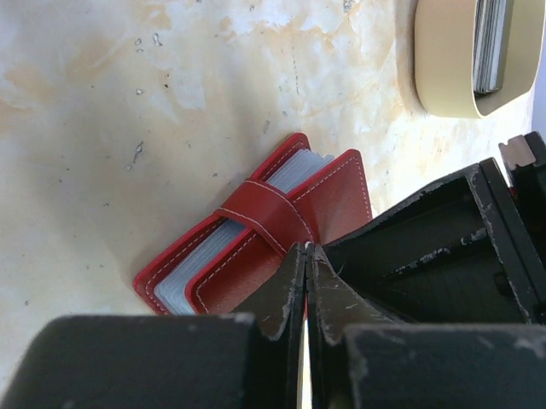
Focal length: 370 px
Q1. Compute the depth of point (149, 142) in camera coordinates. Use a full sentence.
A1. The picture puts point (149, 142) at a depth of 136 mm.

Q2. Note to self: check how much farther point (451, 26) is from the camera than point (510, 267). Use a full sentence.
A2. The distance from the camera to point (451, 26) minus the distance to point (510, 267) comes out to 117 mm.

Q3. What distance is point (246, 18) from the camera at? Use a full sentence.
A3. Looking through the camera, point (246, 18) is about 154 mm away.

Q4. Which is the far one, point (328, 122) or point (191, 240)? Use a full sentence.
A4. Of point (328, 122) and point (191, 240), the camera is farther from point (328, 122).

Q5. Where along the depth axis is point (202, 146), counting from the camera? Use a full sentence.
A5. The depth of point (202, 146) is 150 mm.

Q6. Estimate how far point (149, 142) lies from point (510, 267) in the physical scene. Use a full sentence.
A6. Between point (510, 267) and point (149, 142), the distance is 125 mm.

